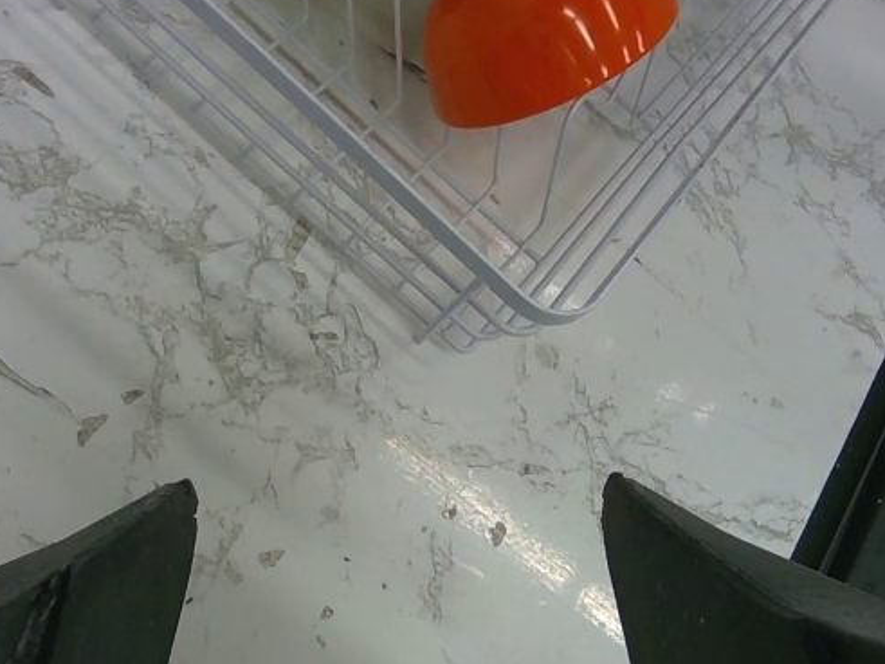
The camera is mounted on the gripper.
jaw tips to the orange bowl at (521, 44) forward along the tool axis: 20.1cm
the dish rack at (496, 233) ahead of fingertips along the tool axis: 21.9cm
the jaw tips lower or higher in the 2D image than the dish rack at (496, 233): lower
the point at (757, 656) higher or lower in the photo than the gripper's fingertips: lower
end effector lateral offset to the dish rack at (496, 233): right 4.9cm
